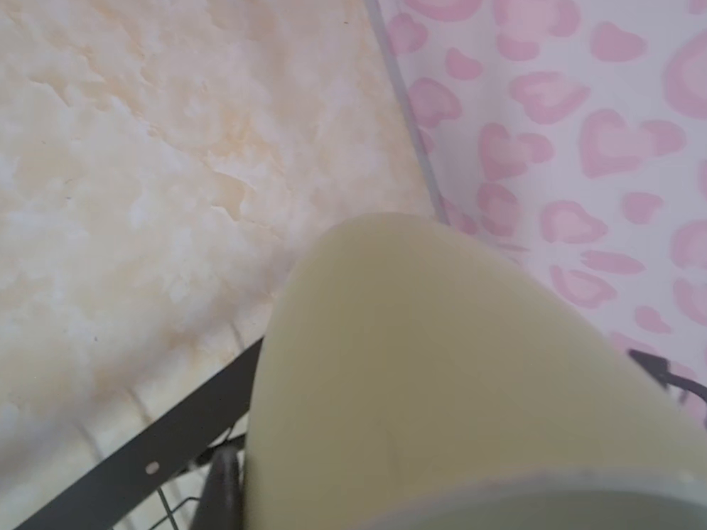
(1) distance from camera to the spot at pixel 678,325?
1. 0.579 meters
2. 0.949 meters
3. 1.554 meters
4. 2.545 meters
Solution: 1.
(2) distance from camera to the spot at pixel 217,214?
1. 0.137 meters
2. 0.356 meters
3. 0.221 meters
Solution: 2.
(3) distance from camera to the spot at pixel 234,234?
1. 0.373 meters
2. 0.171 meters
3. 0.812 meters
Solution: 1.
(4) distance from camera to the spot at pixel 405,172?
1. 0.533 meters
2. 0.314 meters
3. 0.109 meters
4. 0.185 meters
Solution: 1.
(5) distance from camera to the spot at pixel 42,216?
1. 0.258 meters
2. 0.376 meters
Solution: 1.
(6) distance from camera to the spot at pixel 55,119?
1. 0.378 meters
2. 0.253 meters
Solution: 2.
